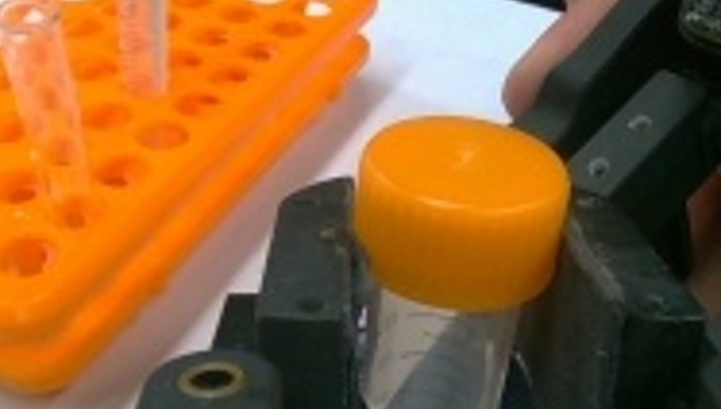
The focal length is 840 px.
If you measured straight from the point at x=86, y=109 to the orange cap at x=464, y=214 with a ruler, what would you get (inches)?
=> 9.0 in
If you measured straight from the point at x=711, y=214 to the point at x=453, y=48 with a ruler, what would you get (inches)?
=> 11.7 in
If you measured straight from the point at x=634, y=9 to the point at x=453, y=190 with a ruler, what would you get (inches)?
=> 2.8 in
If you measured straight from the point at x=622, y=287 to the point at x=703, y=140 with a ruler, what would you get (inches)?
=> 2.6 in
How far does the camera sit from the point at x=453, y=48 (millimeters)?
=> 446 mm
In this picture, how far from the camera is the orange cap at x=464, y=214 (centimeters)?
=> 8.5 cm
